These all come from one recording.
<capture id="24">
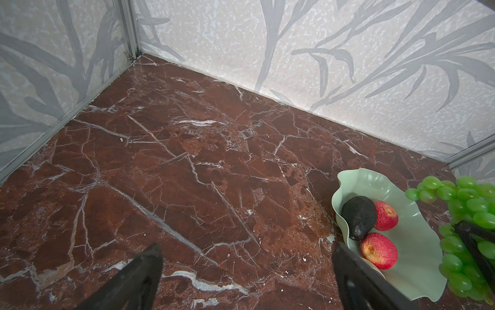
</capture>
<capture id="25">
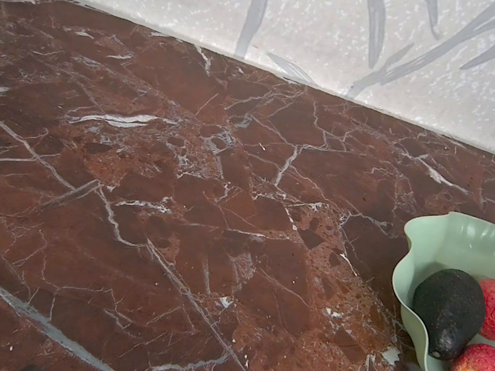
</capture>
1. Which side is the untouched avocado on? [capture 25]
right
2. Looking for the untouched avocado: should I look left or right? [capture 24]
right
